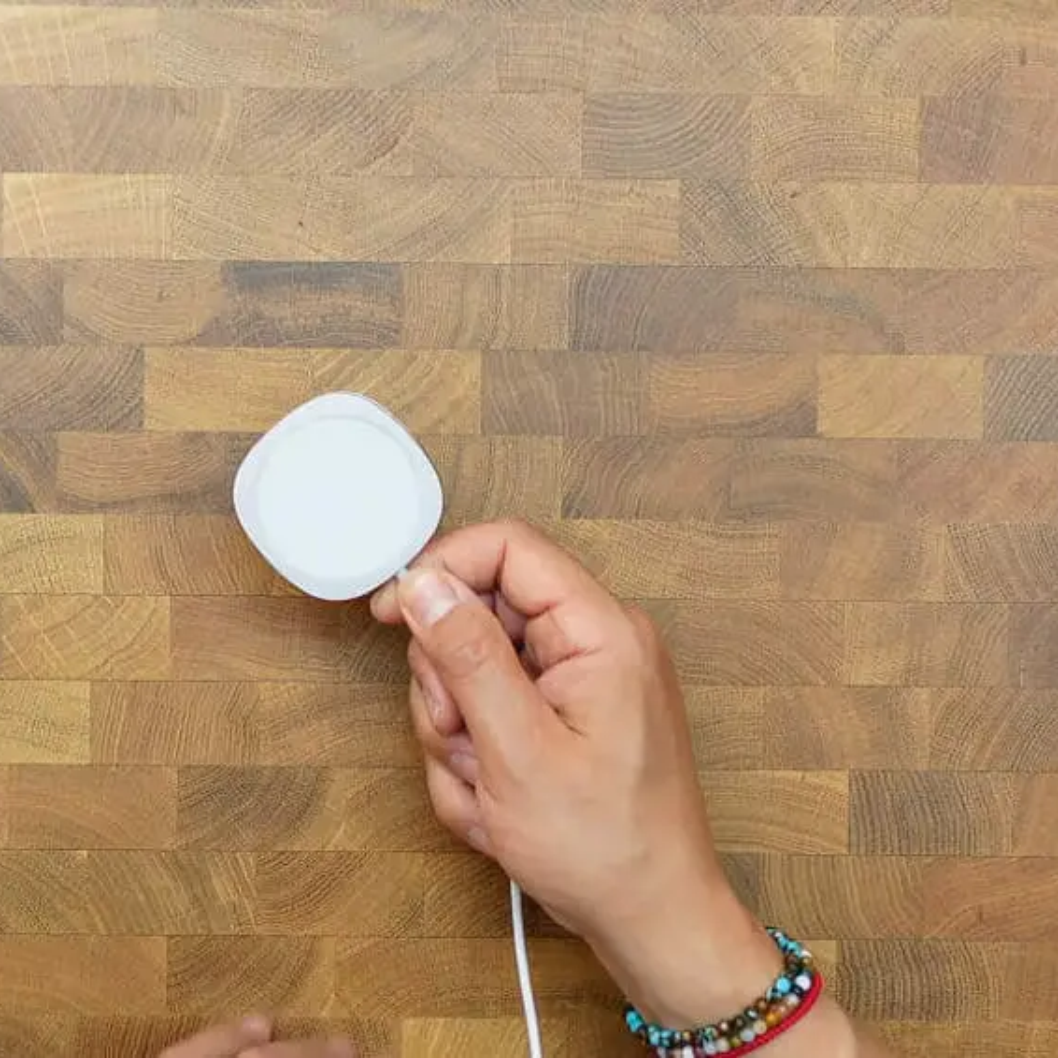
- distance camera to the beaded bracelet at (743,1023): 597 millimeters
